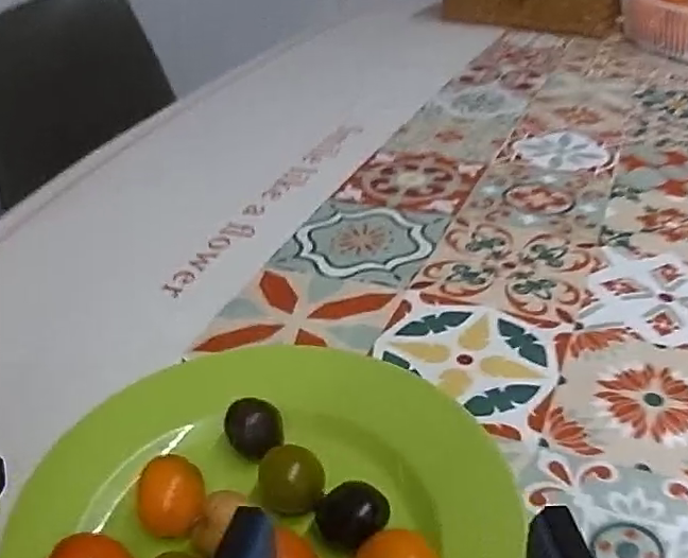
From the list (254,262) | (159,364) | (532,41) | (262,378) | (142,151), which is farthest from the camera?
(532,41)

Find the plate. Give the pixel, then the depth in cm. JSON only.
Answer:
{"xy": [454, 464], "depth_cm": 25.3}

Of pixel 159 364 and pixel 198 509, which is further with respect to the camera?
pixel 159 364

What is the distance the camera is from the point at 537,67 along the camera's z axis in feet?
2.361

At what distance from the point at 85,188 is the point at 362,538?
0.452m

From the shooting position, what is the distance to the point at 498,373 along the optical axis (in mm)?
317

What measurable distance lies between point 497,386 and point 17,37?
0.983 meters

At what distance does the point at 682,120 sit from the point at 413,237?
346 mm

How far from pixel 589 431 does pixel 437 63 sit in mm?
573

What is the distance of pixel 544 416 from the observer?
11.41 inches

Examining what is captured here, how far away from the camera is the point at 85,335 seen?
1.254 ft

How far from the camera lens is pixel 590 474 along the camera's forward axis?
0.852ft

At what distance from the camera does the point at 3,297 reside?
0.433 meters

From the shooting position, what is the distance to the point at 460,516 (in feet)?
0.769

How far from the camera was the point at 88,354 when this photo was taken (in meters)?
0.367

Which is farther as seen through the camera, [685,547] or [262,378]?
[262,378]

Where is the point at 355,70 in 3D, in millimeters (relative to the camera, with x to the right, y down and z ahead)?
(10, -248, 750)

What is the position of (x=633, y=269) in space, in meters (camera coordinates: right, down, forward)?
(0.178, -0.008, 0.378)
